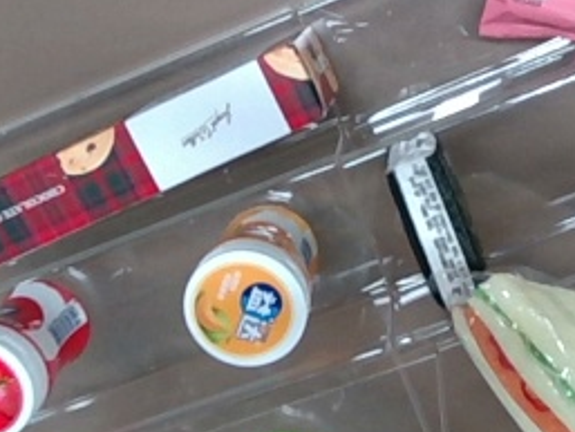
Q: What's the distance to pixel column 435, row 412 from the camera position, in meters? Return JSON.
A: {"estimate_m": 0.537}
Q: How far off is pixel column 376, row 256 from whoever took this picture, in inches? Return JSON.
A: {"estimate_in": 20.6}
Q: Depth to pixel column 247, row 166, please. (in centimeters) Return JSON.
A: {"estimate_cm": 51.3}
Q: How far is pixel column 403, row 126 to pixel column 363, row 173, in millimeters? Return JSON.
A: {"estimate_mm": 39}
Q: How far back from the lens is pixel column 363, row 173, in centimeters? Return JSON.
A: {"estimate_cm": 51.7}
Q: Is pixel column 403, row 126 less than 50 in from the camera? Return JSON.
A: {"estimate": true}
